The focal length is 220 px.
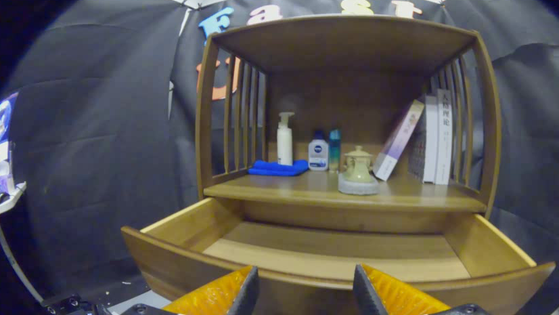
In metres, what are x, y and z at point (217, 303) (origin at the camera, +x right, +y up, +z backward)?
(-0.036, -0.083, -0.084)

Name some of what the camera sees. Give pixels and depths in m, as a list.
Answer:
- pulled-out drawer [338,288]: 0.121 m

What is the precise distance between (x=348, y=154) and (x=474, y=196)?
36.3cm

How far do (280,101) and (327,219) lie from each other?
46.0 cm

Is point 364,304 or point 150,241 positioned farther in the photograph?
point 150,241

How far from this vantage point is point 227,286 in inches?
4.11

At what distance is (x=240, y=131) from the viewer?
0.550 metres

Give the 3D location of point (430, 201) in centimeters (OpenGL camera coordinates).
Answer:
(24.8, -7.8, -29.2)

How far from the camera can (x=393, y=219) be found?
394 millimetres

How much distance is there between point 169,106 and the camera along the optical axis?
3.607 feet

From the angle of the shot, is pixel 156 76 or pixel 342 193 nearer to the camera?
pixel 342 193

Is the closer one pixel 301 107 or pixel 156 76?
pixel 301 107

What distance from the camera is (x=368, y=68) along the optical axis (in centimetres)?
57.0

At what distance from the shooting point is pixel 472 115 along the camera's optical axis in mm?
312

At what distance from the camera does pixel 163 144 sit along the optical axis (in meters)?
1.049

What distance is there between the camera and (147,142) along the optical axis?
0.950 meters

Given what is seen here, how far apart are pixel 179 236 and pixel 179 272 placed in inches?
5.76

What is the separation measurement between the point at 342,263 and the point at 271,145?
50.6 centimetres
